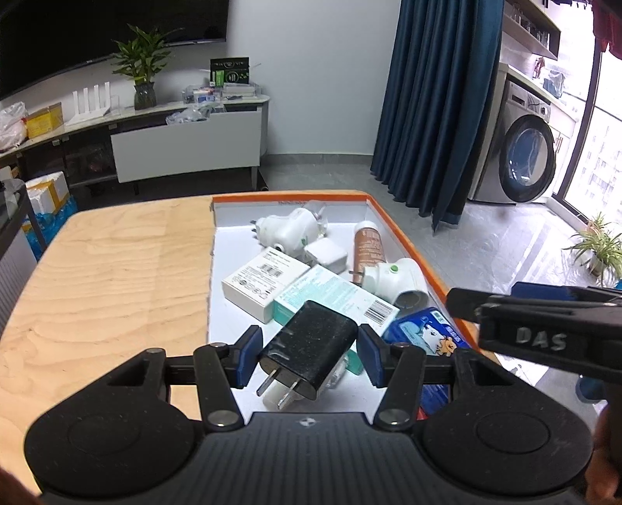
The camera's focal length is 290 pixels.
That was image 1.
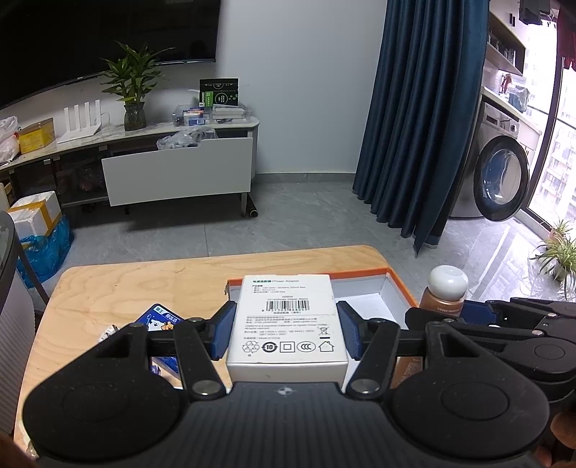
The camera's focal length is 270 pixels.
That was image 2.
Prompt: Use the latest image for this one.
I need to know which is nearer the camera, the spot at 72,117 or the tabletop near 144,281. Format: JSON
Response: {"result": "tabletop near 144,281"}

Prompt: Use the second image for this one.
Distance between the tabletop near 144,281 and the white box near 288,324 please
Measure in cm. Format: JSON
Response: {"result_cm": 32.6}

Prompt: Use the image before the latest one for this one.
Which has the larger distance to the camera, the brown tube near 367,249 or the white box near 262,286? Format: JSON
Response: {"result": "brown tube"}

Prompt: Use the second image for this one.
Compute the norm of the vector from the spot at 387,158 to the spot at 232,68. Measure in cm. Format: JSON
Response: {"result_cm": 93.3}

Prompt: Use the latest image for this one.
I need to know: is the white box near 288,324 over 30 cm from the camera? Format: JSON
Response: {"result": false}

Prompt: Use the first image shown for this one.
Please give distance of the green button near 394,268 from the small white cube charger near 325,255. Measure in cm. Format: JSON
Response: {"result_cm": 8.2}

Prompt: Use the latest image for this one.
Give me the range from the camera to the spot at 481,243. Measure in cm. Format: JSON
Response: {"result_cm": 136.8}

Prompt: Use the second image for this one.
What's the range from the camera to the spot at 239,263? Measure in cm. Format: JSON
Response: {"result_cm": 42.8}

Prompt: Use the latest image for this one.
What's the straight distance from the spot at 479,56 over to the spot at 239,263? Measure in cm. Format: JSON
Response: {"result_cm": 114.7}

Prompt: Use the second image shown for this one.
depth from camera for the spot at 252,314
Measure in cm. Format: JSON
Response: {"result_cm": 13.6}

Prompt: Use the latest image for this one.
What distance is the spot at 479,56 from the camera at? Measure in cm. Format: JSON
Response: {"result_cm": 63.7}

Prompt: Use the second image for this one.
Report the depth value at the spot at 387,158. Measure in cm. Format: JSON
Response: {"result_cm": 127.4}

